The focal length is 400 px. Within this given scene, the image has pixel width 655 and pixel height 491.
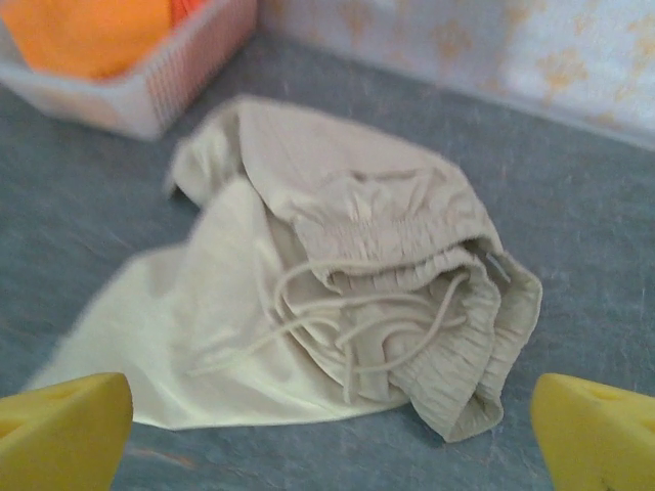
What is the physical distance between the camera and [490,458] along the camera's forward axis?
0.290 metres

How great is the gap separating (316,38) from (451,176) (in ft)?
1.276

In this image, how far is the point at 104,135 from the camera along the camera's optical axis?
1.680 feet

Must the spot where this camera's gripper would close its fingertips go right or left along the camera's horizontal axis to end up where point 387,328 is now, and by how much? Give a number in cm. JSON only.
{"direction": "right", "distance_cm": 3.8}

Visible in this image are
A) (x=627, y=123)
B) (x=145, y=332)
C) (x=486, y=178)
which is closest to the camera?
(x=145, y=332)

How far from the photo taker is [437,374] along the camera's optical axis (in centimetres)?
27.1

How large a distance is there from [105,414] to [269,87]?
1.725 ft

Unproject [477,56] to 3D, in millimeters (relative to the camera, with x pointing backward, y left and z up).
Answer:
(-517, -190, 241)

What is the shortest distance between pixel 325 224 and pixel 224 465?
0.197 meters

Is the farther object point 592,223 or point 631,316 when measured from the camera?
point 592,223

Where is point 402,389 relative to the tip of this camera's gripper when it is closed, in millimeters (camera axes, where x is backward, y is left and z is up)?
(-189, -50, -69)

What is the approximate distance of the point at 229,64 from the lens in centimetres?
58.2

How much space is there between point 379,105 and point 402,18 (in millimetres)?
131

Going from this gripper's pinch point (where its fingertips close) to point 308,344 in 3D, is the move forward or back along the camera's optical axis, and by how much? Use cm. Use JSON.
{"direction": "forward", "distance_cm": 20.1}

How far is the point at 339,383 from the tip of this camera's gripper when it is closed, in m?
0.218

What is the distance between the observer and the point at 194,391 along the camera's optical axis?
306 mm

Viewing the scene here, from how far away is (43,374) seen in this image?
0.337 metres

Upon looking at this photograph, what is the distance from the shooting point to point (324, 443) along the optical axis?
302mm

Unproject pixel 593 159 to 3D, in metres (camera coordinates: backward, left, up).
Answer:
(-0.443, -0.292, 0.093)

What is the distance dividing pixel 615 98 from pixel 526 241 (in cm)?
23.4

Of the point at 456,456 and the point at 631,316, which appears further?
the point at 631,316

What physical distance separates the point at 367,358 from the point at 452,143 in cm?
29.5

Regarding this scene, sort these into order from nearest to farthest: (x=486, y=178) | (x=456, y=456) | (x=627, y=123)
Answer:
(x=456, y=456), (x=486, y=178), (x=627, y=123)

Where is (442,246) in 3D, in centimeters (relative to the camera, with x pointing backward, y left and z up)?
(-30.2, -8.4, -0.3)

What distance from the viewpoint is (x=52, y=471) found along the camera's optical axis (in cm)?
6.9

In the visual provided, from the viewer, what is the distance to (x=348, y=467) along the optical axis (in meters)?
0.292

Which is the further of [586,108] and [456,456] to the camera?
[586,108]
